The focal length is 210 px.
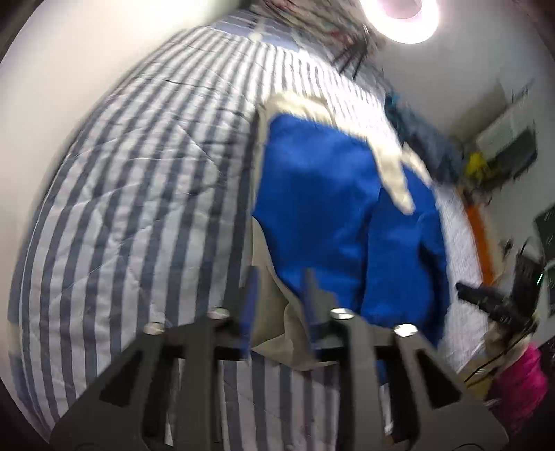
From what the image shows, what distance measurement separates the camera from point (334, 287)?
0.453ft

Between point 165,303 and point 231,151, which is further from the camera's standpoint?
point 231,151

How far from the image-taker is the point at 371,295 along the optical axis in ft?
0.464

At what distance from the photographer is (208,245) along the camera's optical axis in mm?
152

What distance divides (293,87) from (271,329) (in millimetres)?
358

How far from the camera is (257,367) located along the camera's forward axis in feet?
0.424

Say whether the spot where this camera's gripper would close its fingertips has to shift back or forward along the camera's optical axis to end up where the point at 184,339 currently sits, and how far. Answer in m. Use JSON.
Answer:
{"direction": "back", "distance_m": 0.071}

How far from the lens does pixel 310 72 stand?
15.87 inches

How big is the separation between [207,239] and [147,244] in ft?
0.150

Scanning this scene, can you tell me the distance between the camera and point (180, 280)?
5.22 inches

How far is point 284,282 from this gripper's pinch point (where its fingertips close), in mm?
6

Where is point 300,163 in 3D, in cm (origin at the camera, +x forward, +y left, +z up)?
(15.8, -1.7, 4.2)

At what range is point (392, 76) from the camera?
132.0cm

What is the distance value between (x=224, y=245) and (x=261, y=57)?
0.383m

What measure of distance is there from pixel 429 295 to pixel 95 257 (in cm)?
28.7

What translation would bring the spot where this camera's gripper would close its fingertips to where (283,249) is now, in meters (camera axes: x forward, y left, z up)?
(0.007, -0.004, 0.015)

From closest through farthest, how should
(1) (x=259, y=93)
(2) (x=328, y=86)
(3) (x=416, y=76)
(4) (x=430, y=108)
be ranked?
(1) (x=259, y=93) → (2) (x=328, y=86) → (3) (x=416, y=76) → (4) (x=430, y=108)

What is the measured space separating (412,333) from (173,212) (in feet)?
0.538

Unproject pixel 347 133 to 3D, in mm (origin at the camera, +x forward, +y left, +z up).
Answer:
(211, -75, 93)

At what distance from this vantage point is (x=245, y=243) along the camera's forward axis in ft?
0.546

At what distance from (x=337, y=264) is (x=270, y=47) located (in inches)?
19.76

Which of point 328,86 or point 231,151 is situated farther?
point 328,86

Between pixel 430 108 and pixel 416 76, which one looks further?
pixel 430 108

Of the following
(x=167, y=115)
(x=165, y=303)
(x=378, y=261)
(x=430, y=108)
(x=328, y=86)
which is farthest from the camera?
(x=430, y=108)

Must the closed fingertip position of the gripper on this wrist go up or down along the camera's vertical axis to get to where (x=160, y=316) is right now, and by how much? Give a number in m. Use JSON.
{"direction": "down", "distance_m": 0.030}

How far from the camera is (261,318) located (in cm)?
14.2

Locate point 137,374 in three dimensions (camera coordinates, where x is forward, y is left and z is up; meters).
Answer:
(0.041, 0.043, -0.047)
